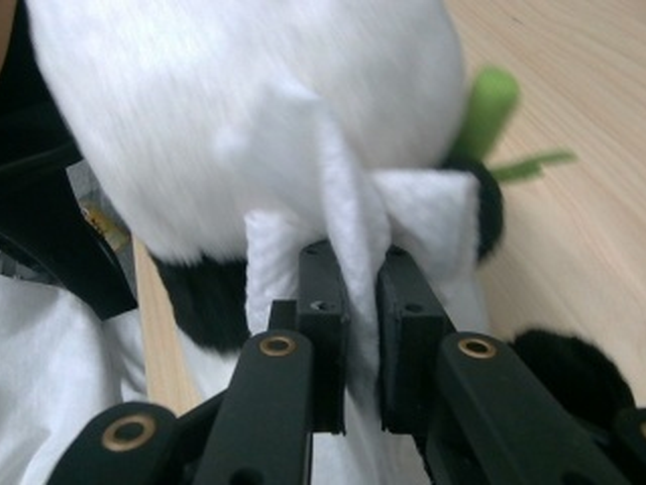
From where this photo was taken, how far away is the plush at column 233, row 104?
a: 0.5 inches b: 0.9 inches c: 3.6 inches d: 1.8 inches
c
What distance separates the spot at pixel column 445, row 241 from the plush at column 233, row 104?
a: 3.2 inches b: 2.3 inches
b
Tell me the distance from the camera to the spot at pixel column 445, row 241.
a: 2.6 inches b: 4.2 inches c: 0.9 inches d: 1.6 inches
b
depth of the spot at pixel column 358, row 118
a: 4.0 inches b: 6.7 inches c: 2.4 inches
a
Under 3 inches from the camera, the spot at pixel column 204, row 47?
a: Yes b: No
b
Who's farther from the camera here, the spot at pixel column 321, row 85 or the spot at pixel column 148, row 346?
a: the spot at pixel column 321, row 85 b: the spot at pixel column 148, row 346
b
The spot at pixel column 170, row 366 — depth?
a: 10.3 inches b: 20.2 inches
a
